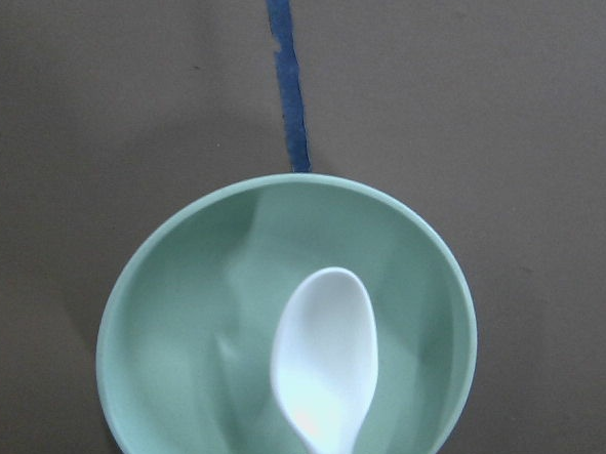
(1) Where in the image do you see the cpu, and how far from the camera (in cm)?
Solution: I don't see the cpu anywhere in the frame.
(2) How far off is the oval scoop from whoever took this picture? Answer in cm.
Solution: 15.2 centimetres or so.
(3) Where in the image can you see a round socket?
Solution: I can't answer that: there isn't a round socket in the photo.
